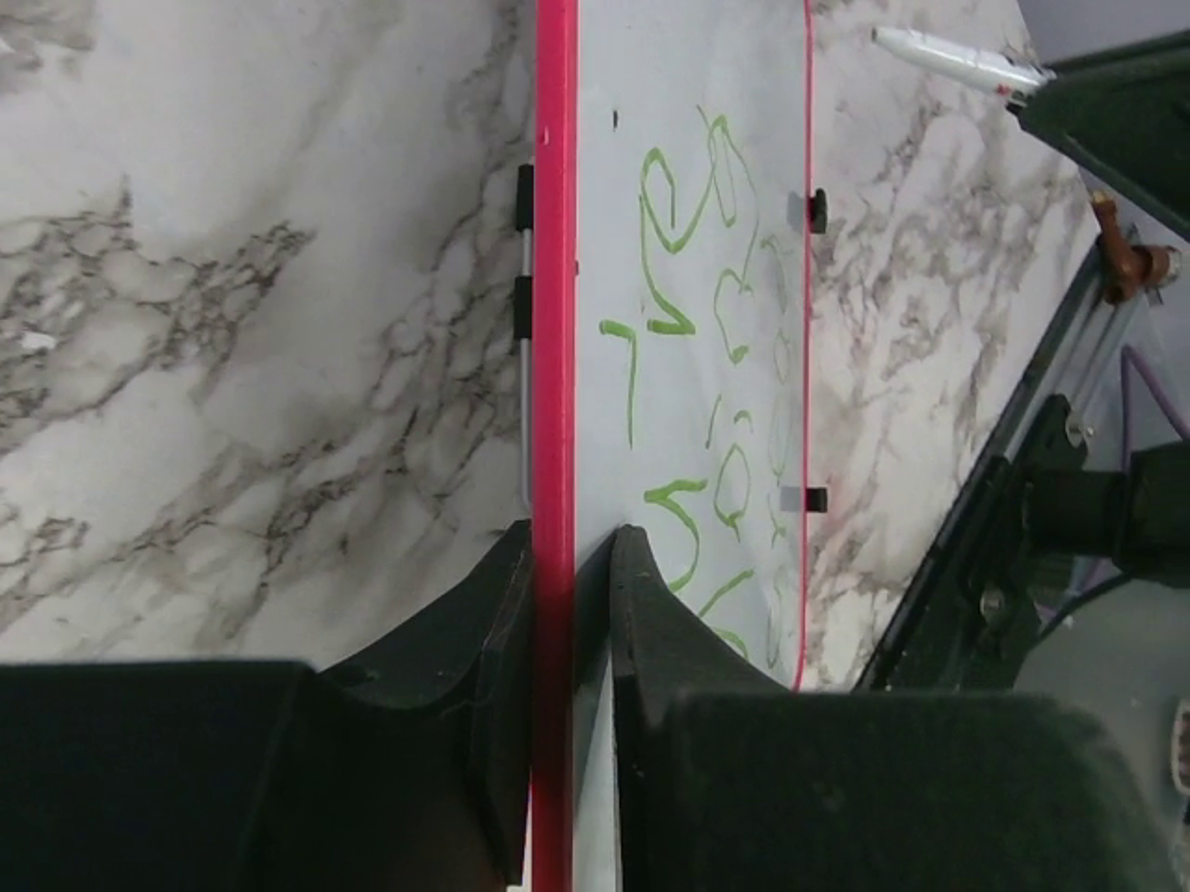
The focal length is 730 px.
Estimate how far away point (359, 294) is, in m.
0.27
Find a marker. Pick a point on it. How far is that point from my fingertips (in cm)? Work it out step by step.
Where the fingertips would meet: pixel (568, 546), depth ≈ 14.9 cm
Marker: pixel (990, 73), depth ≈ 20.3 cm
Ahead = object depth - fingertip depth = 20.3 - 14.9 = 5.4 cm
Right of the fingertips ≈ 11.6 cm
Down from the fingertips ≈ -12.6 cm
Total distance = √(ahead² + right² + down²) = √(5.4² + 11.6² + (-12.6)²) = 18.0 cm
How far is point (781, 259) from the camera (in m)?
0.30
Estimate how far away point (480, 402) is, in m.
0.30
